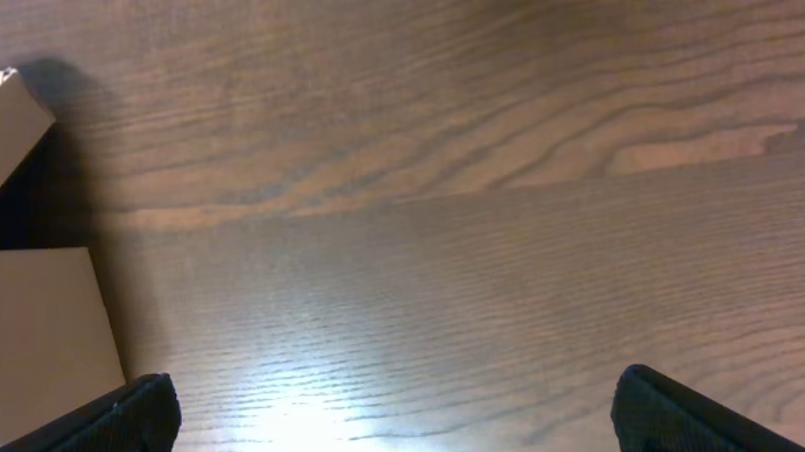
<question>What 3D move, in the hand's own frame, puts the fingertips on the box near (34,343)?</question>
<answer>Go 0.219 m left, 0.095 m down and 0.145 m forward.</answer>
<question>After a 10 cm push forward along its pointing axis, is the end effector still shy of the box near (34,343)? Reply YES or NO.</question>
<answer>YES</answer>
